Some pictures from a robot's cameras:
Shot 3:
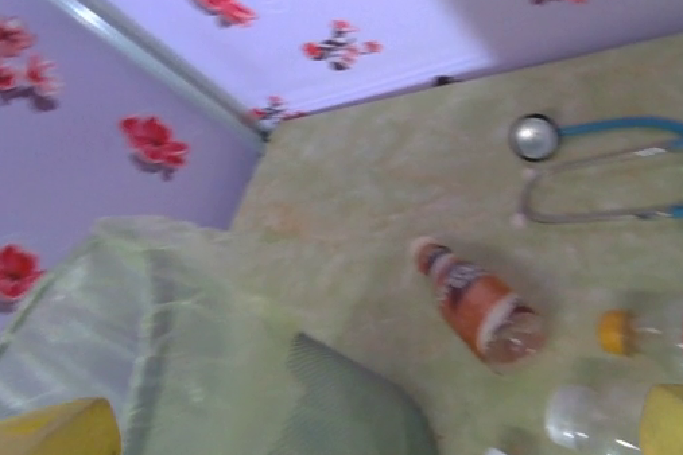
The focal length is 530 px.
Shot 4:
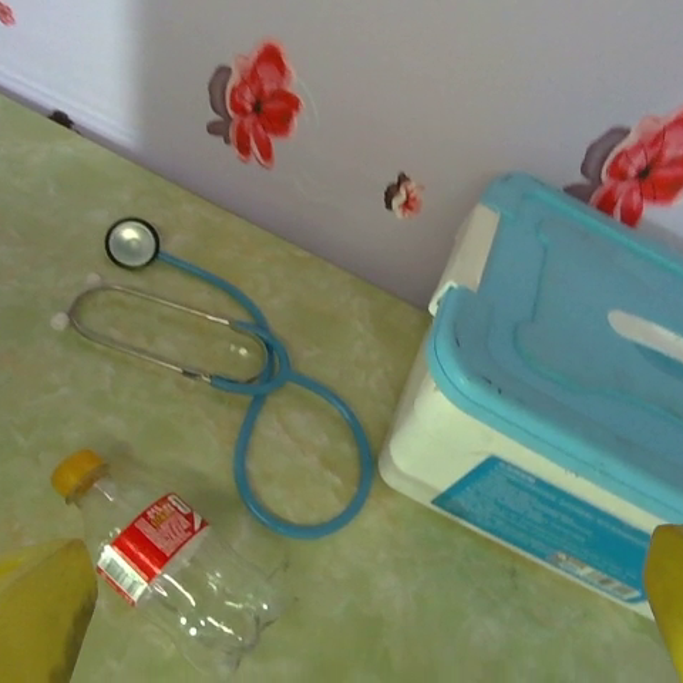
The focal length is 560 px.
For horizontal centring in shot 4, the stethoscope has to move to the right.
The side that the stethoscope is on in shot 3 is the right.
